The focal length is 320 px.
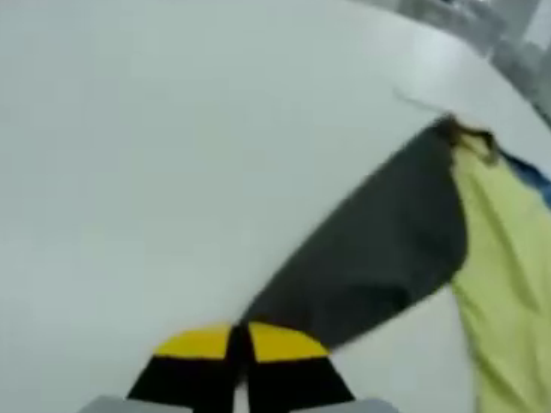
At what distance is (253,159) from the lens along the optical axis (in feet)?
1.00

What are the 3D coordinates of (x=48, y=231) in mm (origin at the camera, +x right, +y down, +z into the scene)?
(-177, 22, 204)

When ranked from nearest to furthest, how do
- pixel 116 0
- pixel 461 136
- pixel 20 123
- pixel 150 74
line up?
pixel 20 123, pixel 150 74, pixel 461 136, pixel 116 0

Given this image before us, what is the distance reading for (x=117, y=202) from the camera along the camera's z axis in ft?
0.78

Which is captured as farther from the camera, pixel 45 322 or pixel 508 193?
pixel 508 193

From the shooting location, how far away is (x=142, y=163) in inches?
10.51

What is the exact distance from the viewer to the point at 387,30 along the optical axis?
0.72 meters

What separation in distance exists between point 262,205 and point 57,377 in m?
0.21

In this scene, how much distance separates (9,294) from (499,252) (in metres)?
0.47

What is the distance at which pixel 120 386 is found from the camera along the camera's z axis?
159mm

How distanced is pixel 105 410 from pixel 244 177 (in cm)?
24.4

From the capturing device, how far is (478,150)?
16.71 inches

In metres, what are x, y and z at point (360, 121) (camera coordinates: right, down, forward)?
(0.111, -0.107, 0.393)

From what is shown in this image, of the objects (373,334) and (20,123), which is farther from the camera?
(20,123)

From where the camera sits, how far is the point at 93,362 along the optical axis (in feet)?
0.53

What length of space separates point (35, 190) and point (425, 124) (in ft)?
1.67

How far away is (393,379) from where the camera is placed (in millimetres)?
205
